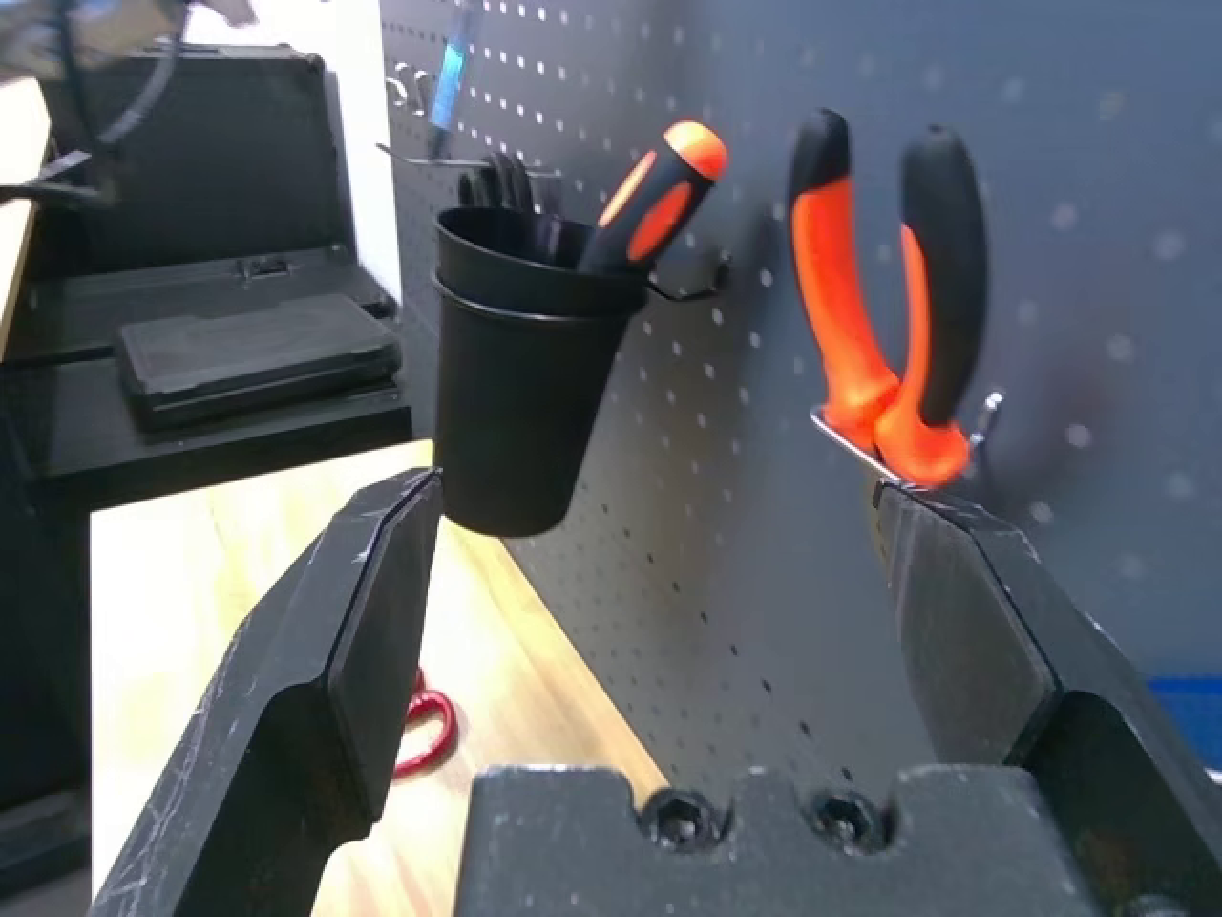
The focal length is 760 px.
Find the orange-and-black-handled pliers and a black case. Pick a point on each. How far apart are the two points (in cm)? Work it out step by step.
Orange-and-black-handled pliers: pixel (659, 195), depth ≈ 25.2 cm
Black case: pixel (188, 367), depth ≈ 94.7 cm
Offset in the image plane ≈ 53.3 cm
Depth offset = 94.7 − 25.2 = 69.5 cm
Straight-line distance = √(offset in the image plane² + depth offset²) = √(53.3² + 69.5²) = 87.6 cm
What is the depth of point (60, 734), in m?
0.985
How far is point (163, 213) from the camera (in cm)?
141.3
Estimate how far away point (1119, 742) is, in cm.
7.3
